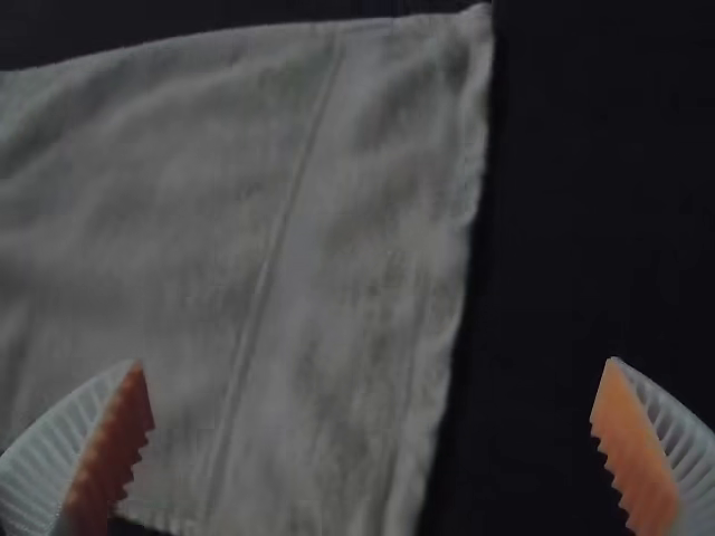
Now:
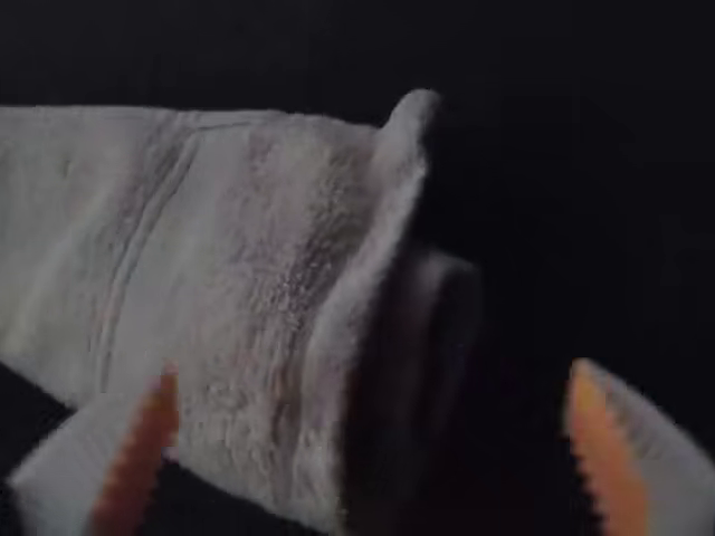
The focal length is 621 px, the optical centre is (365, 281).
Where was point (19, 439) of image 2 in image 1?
out of view
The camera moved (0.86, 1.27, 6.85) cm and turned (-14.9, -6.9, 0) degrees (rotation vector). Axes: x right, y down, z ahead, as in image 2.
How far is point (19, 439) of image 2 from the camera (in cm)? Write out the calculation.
Match in image 1: out of view, so can't triangulate
Depth by eye ≈ 22.3 cm
